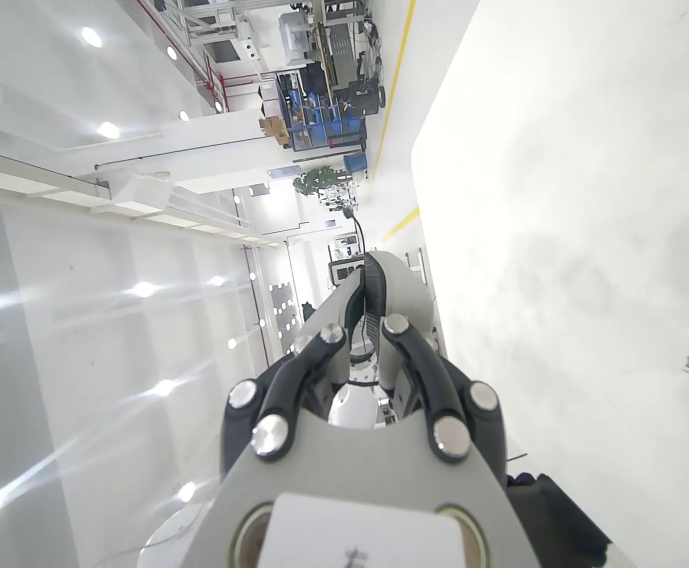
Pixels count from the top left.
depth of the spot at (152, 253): 431 cm.
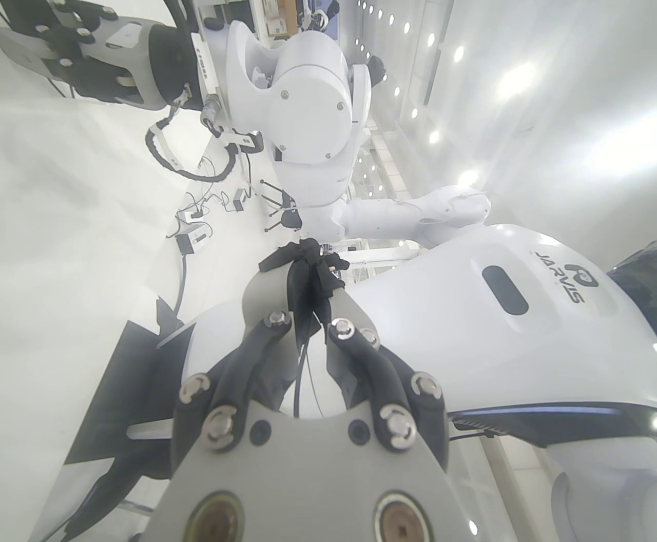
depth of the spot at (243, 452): 6 cm.
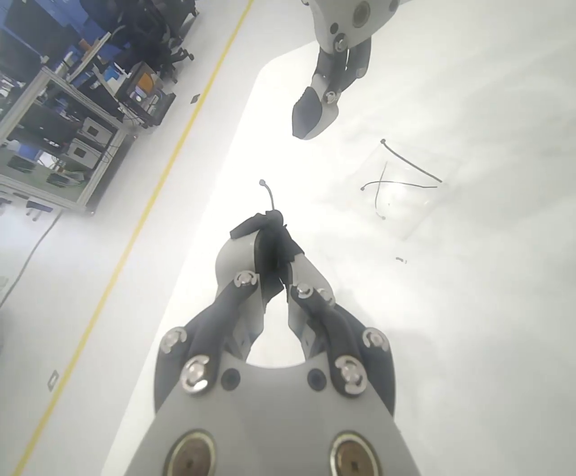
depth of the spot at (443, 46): 32 cm.
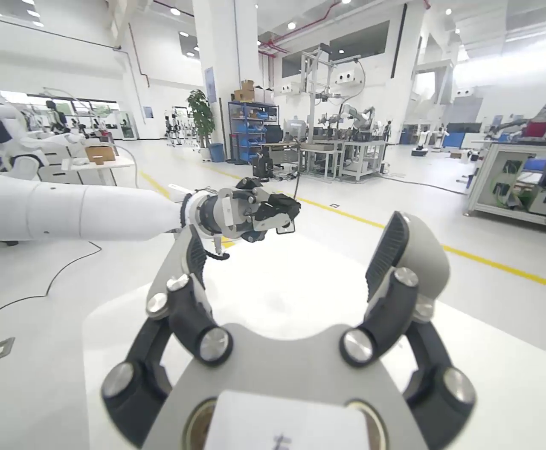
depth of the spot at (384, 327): 6 cm.
